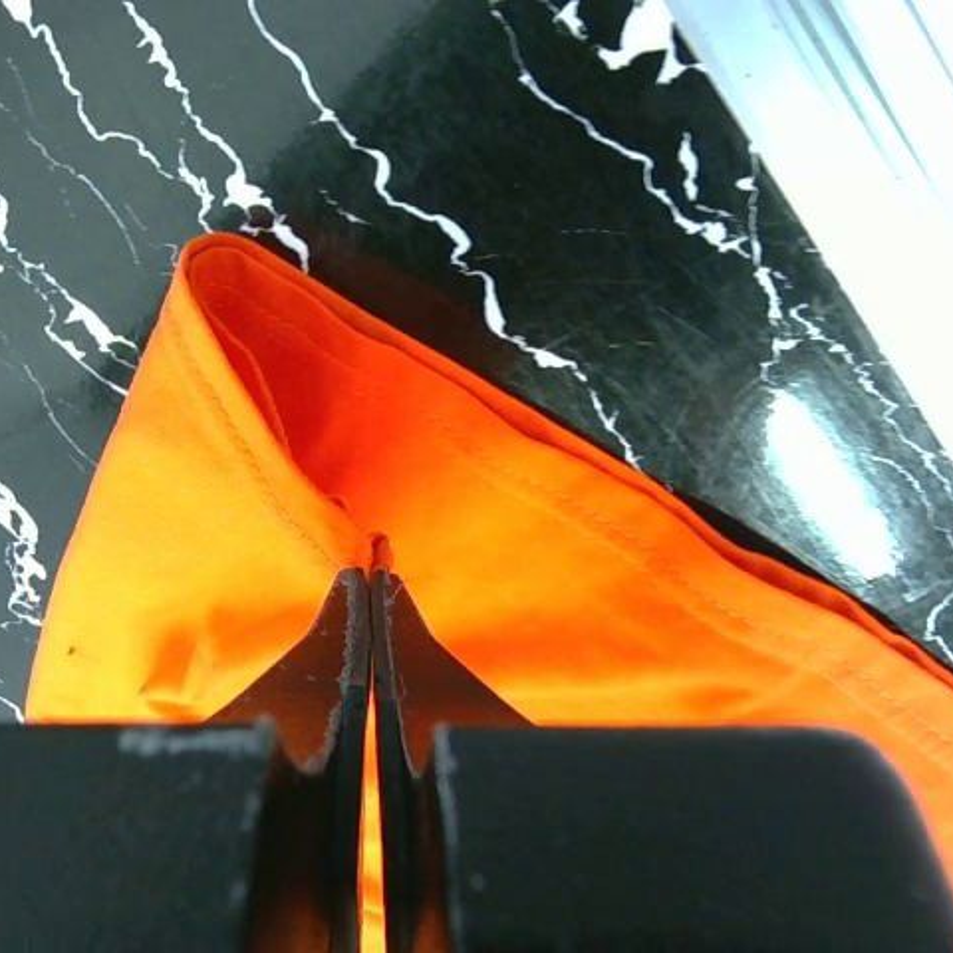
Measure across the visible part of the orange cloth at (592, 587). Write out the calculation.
Physical size ≈ 22.7 cm
Endpoints: (99, 470), (945, 671)
Size in pixels = √((945 - 99)² + (671 - 470)²) = 870 px
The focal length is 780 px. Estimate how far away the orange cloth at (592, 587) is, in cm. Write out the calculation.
Depth = focal length × physical size / size in pixels = 780 × 22.7 / 870 = 20.4 cm
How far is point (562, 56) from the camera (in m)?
0.15
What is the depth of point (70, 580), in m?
0.25
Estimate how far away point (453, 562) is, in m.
0.22
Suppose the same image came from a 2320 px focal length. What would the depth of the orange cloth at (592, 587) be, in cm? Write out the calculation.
Depth = focal length × physical size / size in pixels = 2320 × 22.7 / 870 = 60.5 cm
